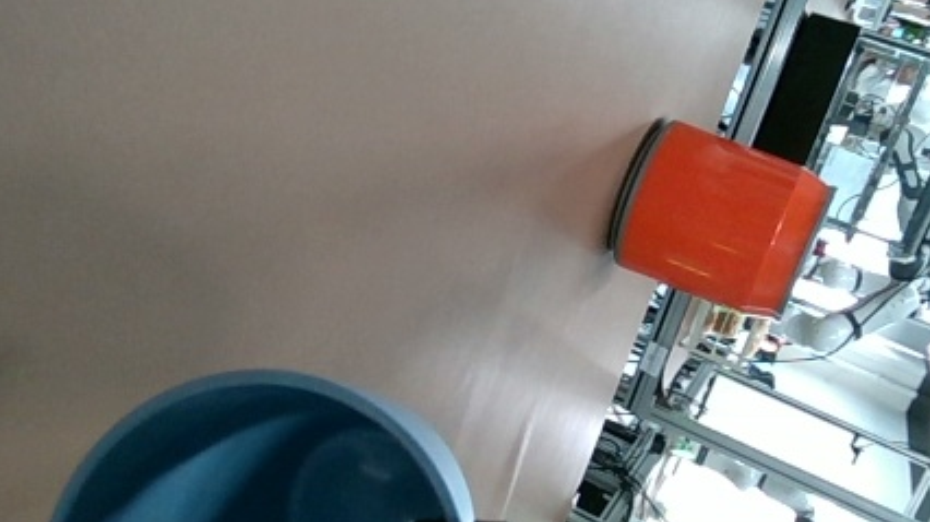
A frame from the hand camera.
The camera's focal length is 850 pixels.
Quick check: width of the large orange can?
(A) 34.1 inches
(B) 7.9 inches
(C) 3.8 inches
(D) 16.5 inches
B

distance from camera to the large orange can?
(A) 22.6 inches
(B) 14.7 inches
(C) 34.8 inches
C

